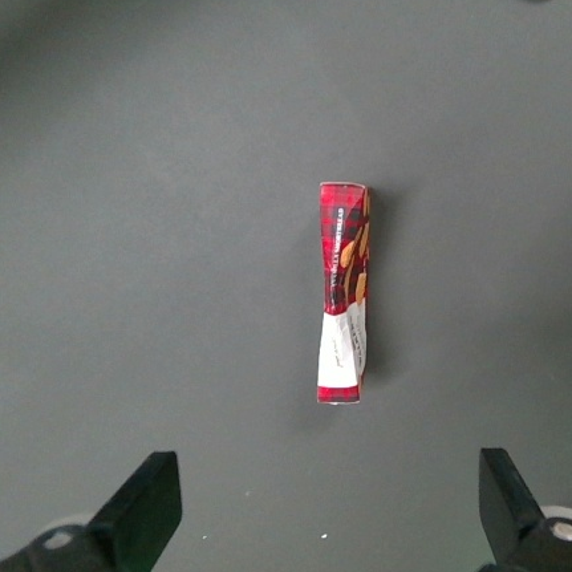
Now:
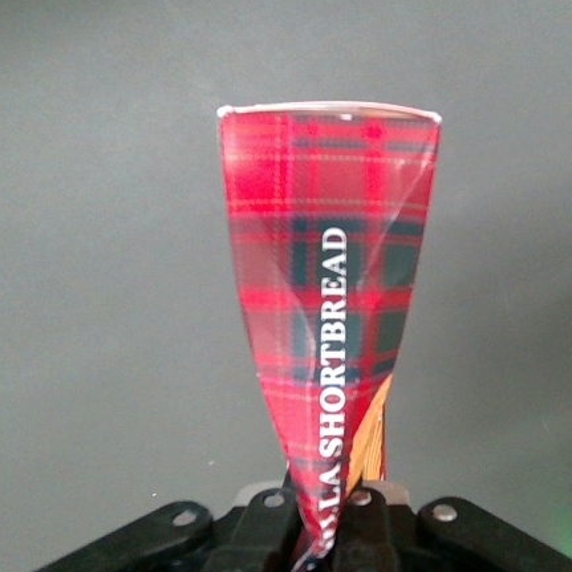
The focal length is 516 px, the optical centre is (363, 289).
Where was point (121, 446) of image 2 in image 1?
hidden
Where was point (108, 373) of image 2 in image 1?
[134, 432]
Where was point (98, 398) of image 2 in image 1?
[132, 458]
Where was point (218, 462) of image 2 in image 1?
[253, 492]
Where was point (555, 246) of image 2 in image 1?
[502, 202]
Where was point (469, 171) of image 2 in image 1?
[399, 158]
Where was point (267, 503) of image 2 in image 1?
on the gripper
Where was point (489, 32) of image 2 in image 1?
[377, 32]
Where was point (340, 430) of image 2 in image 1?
moved
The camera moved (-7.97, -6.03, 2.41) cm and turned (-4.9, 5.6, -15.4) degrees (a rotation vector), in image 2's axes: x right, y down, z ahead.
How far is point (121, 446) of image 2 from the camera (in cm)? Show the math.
Match in image 1: hidden, so can't triangulate
Depth: about 59.9 cm
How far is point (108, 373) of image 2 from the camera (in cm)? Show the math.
Match in image 1: (134, 432)
Lens distortion: small
With the camera's turn undone = (134, 432) rotated by (4.9, -5.6, 15.4) degrees = (50, 317)
Disparity in x = 50 - 108 = -58 px
Pixels from centre = 50 - 363 = -313 px
Depth = (focal length * move right - pixels from centre * move ahead) / disparity = (516 * (-7.97) - (-313) * 2.41) / (-58) = (-4112.52 - (-754.33)) / (-58) = -3358.19 / (-58) = 57.9 cm
